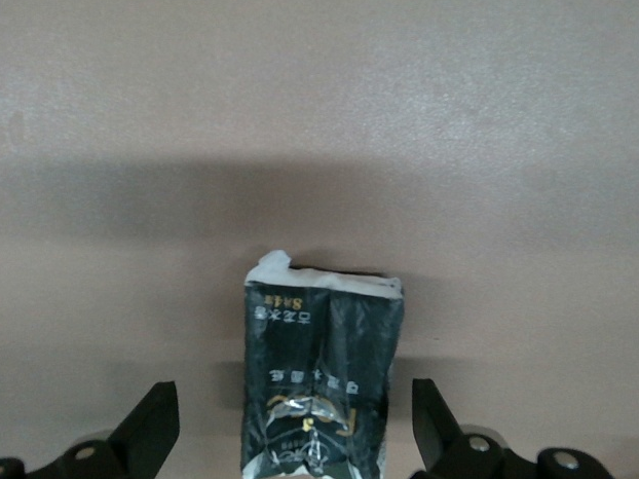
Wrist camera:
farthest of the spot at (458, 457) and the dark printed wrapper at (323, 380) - the dark printed wrapper at (323, 380)
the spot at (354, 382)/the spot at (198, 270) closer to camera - the spot at (354, 382)
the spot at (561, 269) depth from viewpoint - 0.142 m
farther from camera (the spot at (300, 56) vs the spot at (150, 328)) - the spot at (150, 328)
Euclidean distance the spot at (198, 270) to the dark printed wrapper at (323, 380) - 0.061 m
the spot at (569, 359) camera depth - 0.149 m
